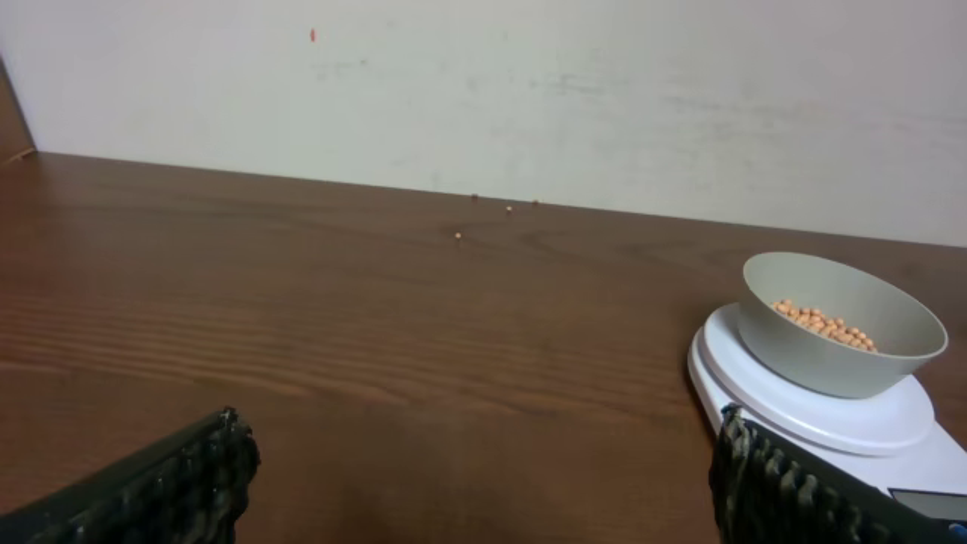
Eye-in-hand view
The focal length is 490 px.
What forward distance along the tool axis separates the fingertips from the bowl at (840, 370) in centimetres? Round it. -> 16 centimetres.
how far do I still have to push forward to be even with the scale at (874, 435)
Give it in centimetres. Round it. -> 14 centimetres.
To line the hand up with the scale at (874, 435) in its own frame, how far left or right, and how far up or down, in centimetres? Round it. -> 23 centimetres to the right, 14 centimetres down.
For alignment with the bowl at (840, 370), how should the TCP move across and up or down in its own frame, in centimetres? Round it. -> 21 centimetres to the right, 11 centimetres down.
